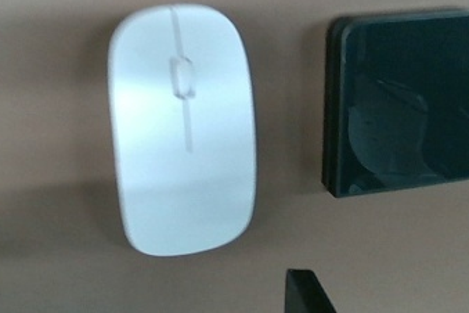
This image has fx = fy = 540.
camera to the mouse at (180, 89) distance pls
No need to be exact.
22 centimetres

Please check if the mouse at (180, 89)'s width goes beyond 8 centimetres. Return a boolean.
false

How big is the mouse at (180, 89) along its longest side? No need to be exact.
11 centimetres

